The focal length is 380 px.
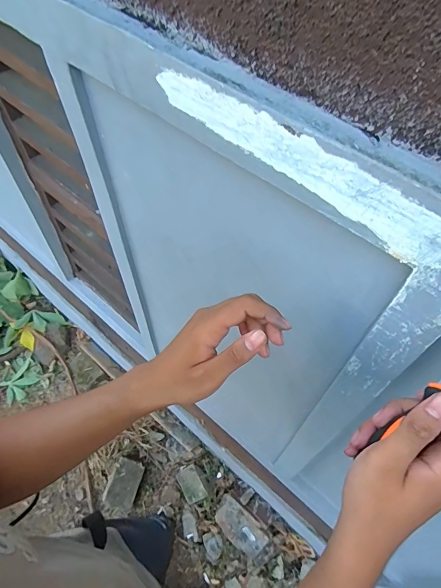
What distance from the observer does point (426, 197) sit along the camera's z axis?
9.76 inches

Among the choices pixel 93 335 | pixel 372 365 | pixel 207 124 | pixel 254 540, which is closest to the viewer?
pixel 207 124

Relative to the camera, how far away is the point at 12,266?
1.86 metres

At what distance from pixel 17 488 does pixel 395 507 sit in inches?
15.05

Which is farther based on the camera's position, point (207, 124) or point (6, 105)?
point (6, 105)

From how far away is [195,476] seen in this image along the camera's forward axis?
52.54 inches

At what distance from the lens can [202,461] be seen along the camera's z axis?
1.41 meters

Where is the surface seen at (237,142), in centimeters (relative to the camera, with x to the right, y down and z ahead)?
(1.5, -13.1, 33.9)

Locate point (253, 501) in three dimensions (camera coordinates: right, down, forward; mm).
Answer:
(116, 738, 1304)

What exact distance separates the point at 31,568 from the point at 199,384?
182 mm

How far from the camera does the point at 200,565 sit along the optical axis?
1.29 meters

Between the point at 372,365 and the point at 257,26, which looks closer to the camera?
the point at 257,26

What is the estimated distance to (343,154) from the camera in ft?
0.89

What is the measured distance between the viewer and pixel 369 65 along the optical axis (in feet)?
0.81

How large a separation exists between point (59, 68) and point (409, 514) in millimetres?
571

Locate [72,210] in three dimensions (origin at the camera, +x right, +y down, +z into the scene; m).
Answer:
(-0.348, -0.196, 0.929)

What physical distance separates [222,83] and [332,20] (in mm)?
96

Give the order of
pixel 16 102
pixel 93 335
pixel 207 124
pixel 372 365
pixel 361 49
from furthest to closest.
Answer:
pixel 93 335
pixel 16 102
pixel 372 365
pixel 207 124
pixel 361 49

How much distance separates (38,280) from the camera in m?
1.86

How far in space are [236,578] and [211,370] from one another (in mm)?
1306

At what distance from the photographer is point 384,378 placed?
394 mm

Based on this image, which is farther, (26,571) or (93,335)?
(93,335)

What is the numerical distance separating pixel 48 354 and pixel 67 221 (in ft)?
2.88
